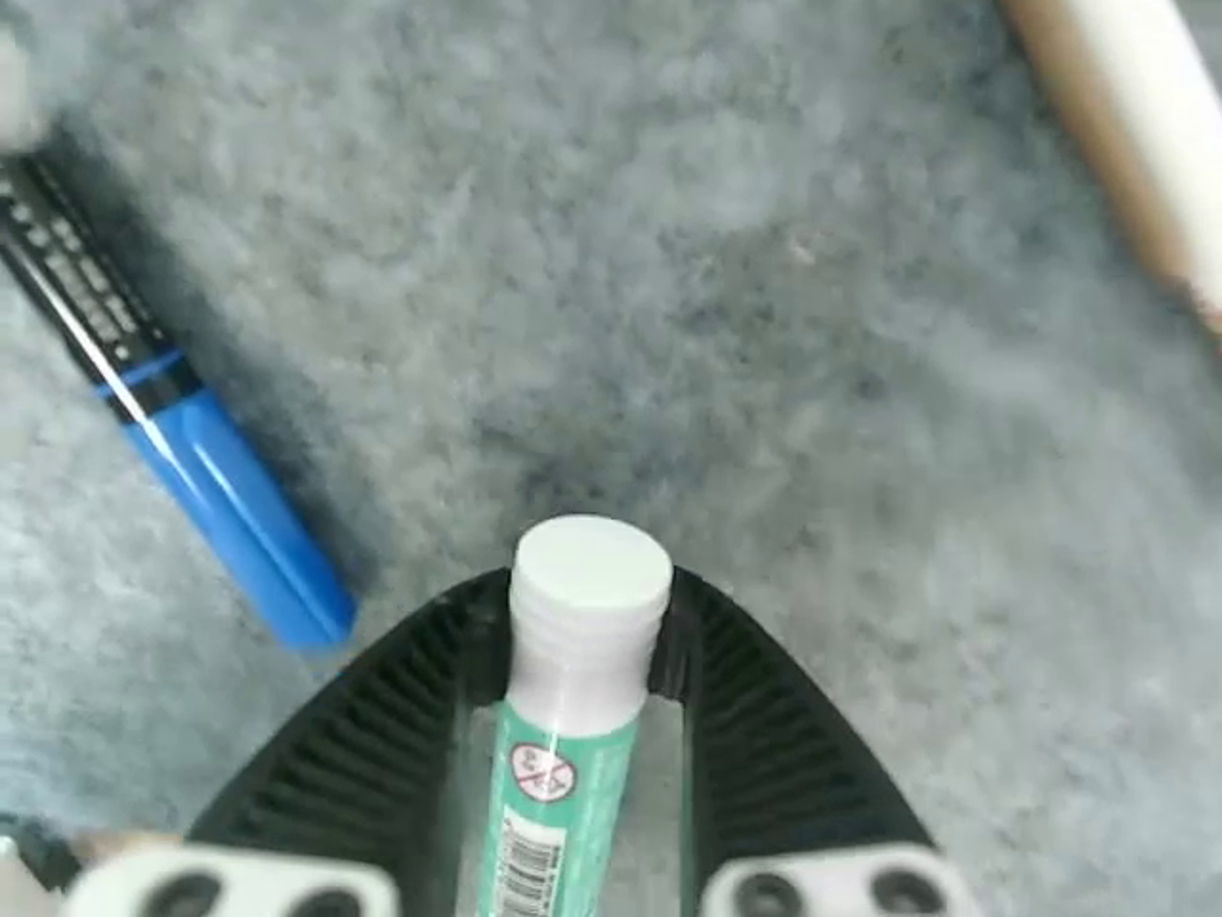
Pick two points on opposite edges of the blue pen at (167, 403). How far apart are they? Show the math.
Physical size: about 1.1 cm
Opposite edges: (126, 435), (199, 380)
Apparent size = sqrt((199 - 126)^2 + (435 - 380)^2) = 91 px
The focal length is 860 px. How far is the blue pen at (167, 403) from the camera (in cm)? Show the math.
Distance = focal length * physical size / apparent size = 860 * 1.1 / 91 = 10.4 cm
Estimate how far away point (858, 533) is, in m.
0.13
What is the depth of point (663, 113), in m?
0.10
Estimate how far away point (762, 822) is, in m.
0.09
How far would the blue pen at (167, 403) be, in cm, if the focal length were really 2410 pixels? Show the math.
Distance = focal length * physical size / apparent size = 2410 * 1.1 / 91 = 29.1 cm
